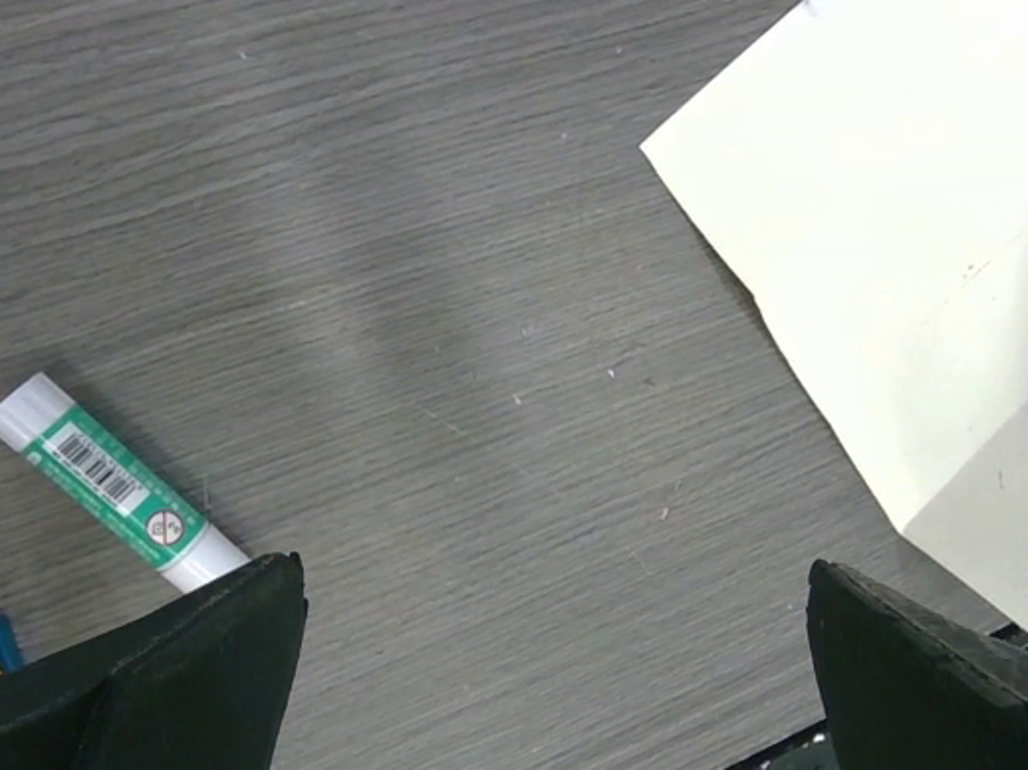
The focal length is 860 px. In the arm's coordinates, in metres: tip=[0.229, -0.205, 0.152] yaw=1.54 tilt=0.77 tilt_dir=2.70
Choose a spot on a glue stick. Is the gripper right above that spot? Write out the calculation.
Glue stick: pixel (44, 425)
Spot straight below the gripper: (403, 453)
Gap right in the image ≈ -0.097 m
Gap up in the image ≈ 0.016 m
Image right, in the arm's axes = (cos(yaw), sin(yaw)) = (cos(1.54), sin(1.54)) = (0.031, 1.000)
Image up, in the arm's axes = (-sin(yaw), cos(yaw)) = (-1.000, 0.031)
Move = gap right × image right + gap up × image up = -0.097 × (0.031, 1.000) + 0.016 × (-1.000, 0.031) = (-0.019, -0.097) m
Goal = tip + move = (0.229, -0.205) + (-0.019, -0.097) = (0.210, -0.302) m
Length of the move = √((-0.019)² + (-0.097)²) = 0.099 m
Lined up (within 0.02 m)? 0.099 ≥ 0.02, so no
